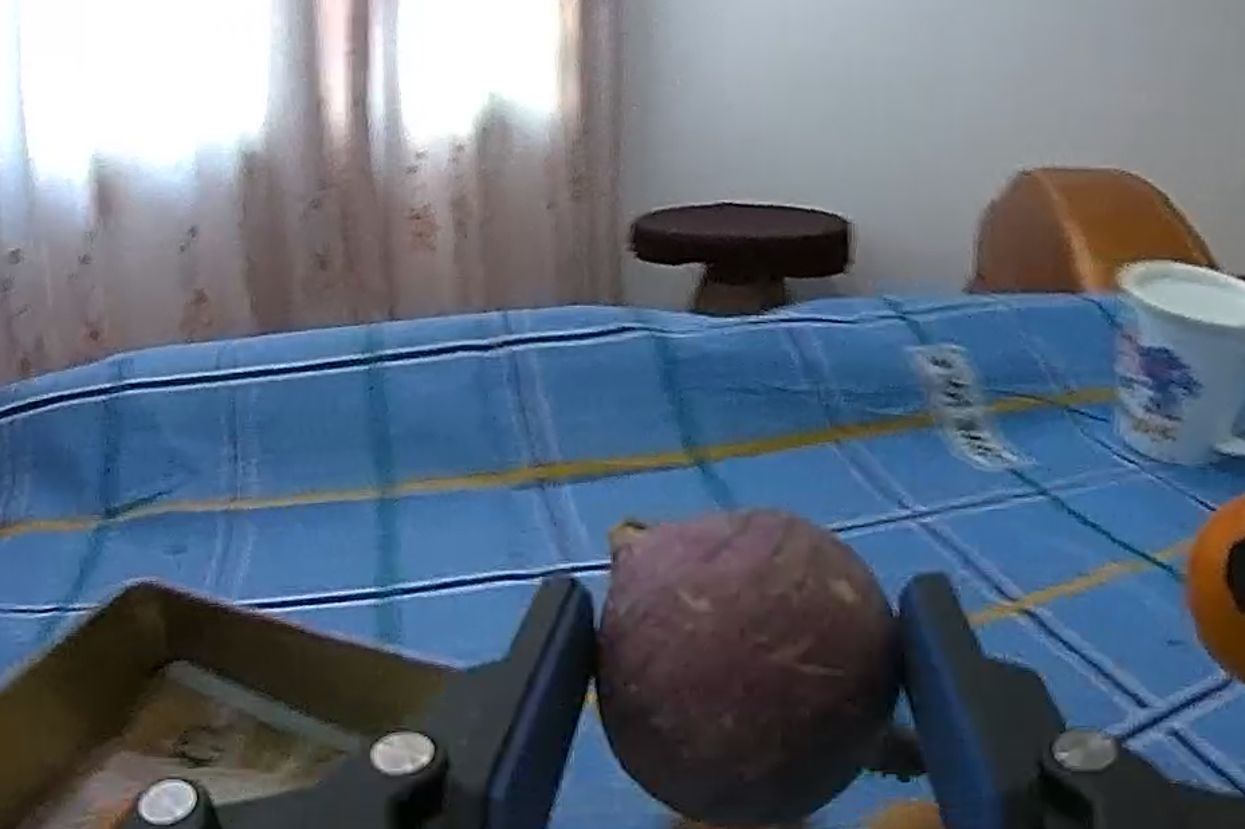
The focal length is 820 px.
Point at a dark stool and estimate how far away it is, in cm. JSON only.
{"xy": [749, 248], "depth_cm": 207.4}
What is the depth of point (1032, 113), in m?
2.319
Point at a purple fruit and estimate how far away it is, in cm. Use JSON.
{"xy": [749, 666], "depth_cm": 9.8}
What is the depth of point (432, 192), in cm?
167.4
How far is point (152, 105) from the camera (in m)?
0.929
